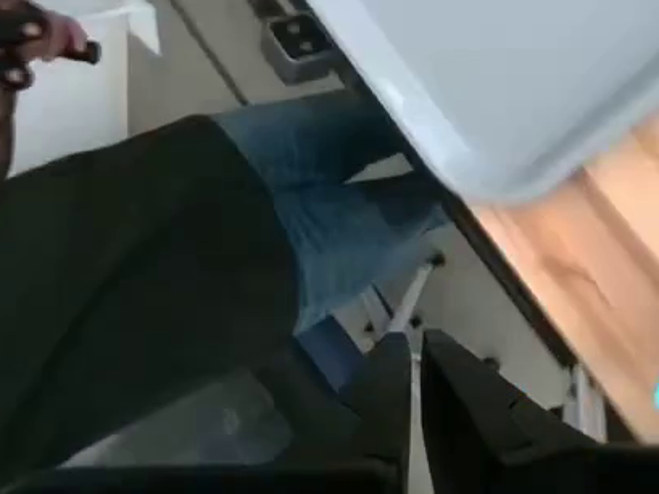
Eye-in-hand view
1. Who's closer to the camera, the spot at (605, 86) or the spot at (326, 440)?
The spot at (326, 440).
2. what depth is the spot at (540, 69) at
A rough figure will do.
Roughly 288 mm.
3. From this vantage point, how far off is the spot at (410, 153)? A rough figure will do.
Roughly 391 mm.
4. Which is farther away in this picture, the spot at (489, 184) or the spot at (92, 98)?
The spot at (92, 98).
